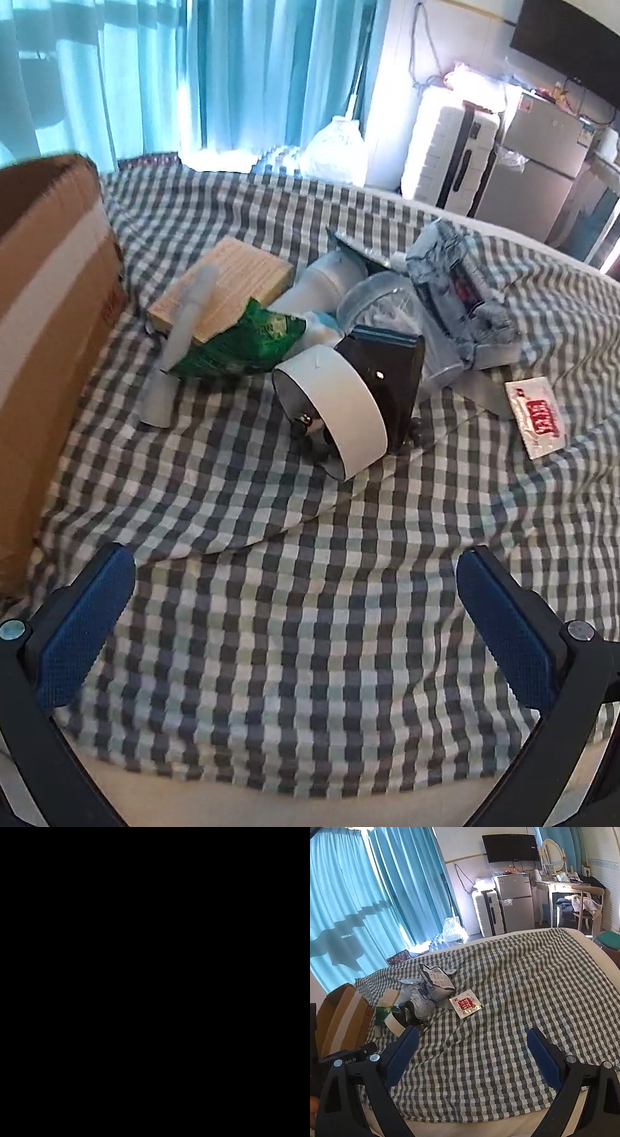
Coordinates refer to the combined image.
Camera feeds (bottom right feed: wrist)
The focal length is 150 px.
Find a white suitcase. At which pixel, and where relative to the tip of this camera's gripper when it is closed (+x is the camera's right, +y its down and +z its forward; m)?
[487,910], offset (0.242, -0.862, 1.412)

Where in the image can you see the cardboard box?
(343,1015)

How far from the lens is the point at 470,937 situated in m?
2.078

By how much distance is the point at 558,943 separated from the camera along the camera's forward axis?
0.423m

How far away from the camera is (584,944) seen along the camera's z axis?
1.252 ft

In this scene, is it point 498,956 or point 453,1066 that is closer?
point 453,1066

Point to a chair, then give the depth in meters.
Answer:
[580,908], 0.969 meters

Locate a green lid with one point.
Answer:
[613, 946]

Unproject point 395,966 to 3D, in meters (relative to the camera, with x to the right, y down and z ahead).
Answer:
(-0.308, -0.070, 0.594)

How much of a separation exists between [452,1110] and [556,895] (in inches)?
79.75

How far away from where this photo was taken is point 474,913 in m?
1.928

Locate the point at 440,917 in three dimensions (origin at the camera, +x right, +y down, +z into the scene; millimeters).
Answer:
(-378, -958, 2014)

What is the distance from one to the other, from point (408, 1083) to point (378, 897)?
2.109 m

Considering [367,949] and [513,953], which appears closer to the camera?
[513,953]

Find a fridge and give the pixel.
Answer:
(515, 901)

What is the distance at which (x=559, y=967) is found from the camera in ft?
1.156

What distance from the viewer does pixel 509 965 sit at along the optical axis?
0.418 metres

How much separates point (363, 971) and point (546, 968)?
1.380 m

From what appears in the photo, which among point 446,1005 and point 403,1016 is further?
point 446,1005

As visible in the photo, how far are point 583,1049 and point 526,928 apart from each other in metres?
1.802

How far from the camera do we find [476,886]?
145.7 centimetres

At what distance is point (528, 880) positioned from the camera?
128.2 centimetres

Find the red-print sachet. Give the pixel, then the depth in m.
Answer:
(465, 1005), 0.360 m
